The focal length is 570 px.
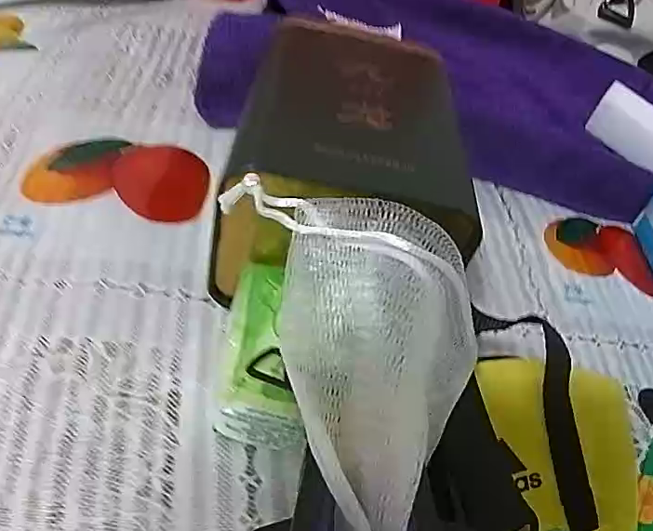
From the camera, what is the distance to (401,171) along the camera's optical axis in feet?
0.556

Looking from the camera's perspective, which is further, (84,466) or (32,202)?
(32,202)

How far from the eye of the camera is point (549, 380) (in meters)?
0.163

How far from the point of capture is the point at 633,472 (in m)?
0.157

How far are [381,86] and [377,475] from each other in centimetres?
14.4

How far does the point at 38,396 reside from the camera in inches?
6.22

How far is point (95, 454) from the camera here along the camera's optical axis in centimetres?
15.0

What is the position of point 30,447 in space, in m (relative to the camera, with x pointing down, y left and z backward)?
(0.051, 0.088, -0.146)

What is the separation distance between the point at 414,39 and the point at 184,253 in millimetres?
272

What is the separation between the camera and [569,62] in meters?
0.430

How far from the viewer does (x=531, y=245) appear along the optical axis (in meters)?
0.266

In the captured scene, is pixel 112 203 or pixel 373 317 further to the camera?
pixel 112 203

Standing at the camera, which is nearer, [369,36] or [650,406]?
[650,406]

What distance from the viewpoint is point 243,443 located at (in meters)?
0.164

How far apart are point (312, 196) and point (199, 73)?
0.132m

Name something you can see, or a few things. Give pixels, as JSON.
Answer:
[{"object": "white mesh pouch", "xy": [370, 321]}]

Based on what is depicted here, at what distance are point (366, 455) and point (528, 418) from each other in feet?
0.230

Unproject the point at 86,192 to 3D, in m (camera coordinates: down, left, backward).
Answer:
(-0.032, 0.100, -0.223)
